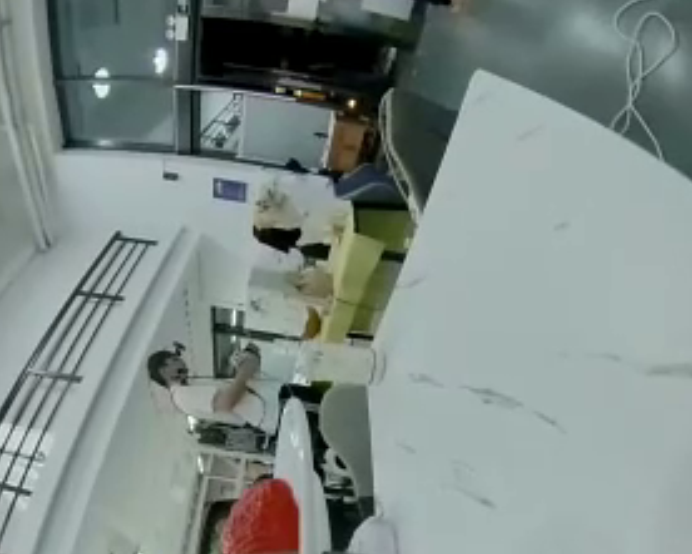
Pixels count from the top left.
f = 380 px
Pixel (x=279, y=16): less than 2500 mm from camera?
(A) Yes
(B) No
B
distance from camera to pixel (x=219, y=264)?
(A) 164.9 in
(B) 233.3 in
B
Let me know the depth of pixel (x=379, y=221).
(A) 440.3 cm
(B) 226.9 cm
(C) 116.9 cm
B
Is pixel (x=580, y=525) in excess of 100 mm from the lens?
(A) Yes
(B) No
A
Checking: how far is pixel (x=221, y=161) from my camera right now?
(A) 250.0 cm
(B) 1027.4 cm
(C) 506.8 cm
C
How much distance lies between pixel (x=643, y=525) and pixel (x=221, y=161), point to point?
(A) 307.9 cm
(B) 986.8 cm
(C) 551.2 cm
C
